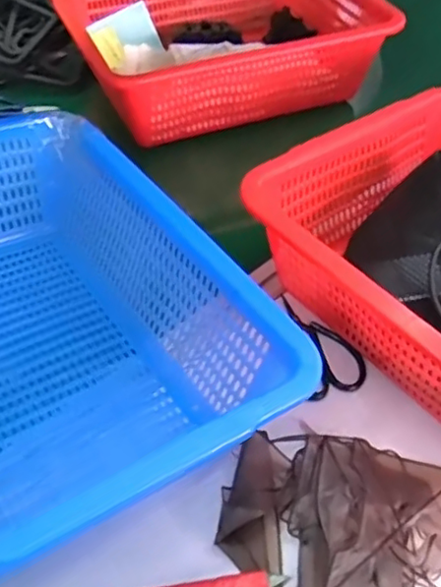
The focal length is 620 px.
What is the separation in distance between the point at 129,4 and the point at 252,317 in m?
0.642

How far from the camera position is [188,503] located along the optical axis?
1.469 ft

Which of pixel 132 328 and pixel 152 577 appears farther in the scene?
pixel 132 328

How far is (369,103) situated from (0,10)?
67.2 cm

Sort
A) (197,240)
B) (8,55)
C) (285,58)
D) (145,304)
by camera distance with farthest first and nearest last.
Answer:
(8,55)
(285,58)
(145,304)
(197,240)

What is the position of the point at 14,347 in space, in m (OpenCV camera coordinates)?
(-0.180, 0.047, 0.539)

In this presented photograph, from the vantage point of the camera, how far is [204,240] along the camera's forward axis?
48.5 cm

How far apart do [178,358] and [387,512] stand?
200 mm

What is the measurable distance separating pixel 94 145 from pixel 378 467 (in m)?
0.374

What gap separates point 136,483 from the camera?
1.490 ft

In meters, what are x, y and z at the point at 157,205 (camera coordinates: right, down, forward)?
(-0.052, -0.073, 0.513)

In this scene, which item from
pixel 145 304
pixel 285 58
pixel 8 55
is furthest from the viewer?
pixel 8 55

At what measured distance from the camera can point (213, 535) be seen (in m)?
0.435

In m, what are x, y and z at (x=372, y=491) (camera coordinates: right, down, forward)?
(0.109, 0.142, 0.443)

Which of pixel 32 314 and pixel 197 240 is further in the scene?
pixel 32 314

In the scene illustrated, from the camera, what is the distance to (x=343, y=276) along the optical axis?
451 millimetres

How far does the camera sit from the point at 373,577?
0.411 metres

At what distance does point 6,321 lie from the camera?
561mm

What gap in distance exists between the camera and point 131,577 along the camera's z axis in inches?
16.48

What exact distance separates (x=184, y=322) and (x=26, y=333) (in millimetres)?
150

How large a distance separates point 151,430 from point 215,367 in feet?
0.229

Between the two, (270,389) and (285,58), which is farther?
(285,58)

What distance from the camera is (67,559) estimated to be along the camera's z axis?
419mm
